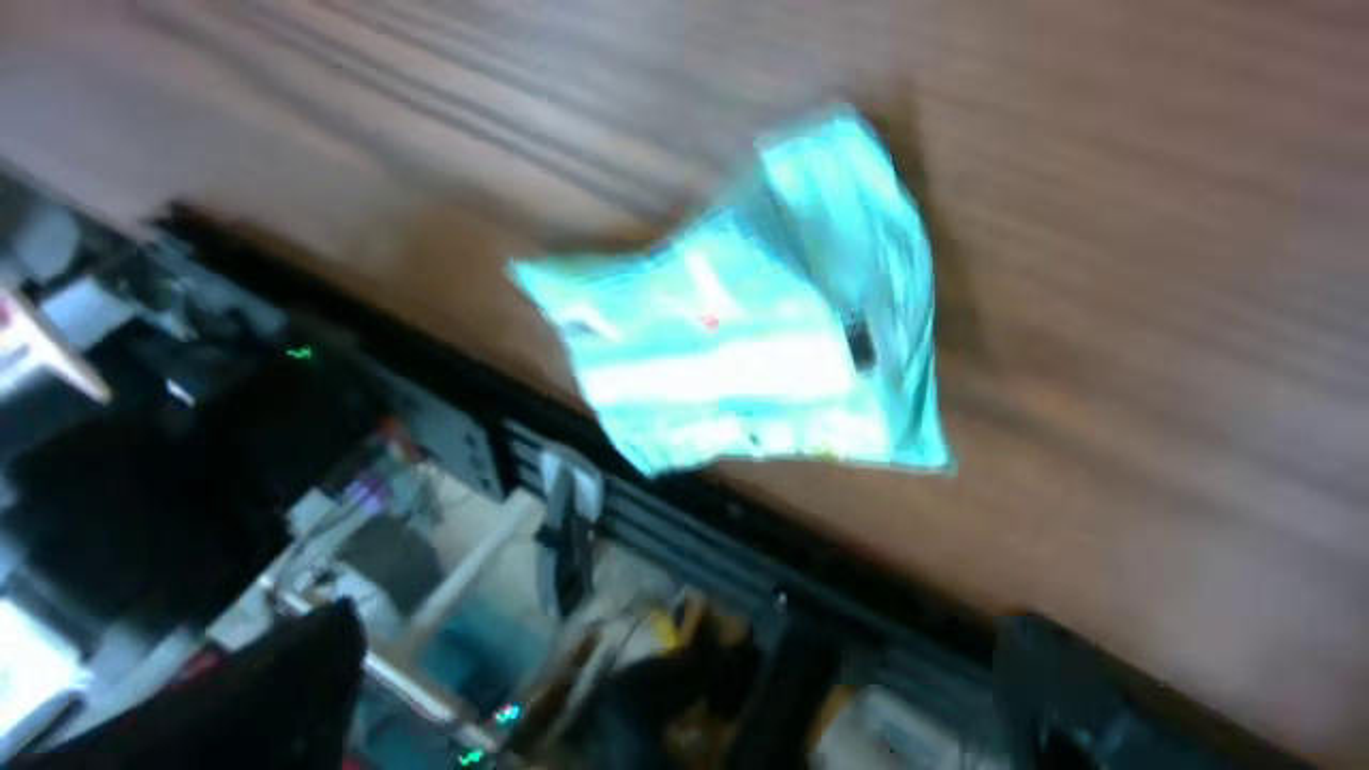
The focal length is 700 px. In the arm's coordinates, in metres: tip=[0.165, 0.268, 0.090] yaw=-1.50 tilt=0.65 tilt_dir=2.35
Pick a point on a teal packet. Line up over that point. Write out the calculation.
Teal packet: at (749, 332)
Where the gripper would land: (868, 314)
Gap right in the picture ≈ -0.024 m
Gap up in the picture ≈ -0.014 m
Picture right, in the arm's axes = (cos(yaw), sin(yaw)) = (cos(-1.50), sin(-1.50)) = (0.071, -0.997)
Picture up, in the arm's axes = (-sin(yaw), cos(yaw)) = (0.997, 0.071)
Move = gap right * picture right + gap up * picture up = -0.024 * (0.071, -0.997) + (-0.014) * (0.997, 0.071) = (-0.016, 0.023) m
Target = tip + move = (0.165, 0.268) + (-0.016, 0.023) = (0.149, 0.291) m
Length of the move = sqrt((-0.016)^2 + 0.023^2) = 0.028 m
Already lined up (within 0.02 m)? 0.028 >= 0.02, so no
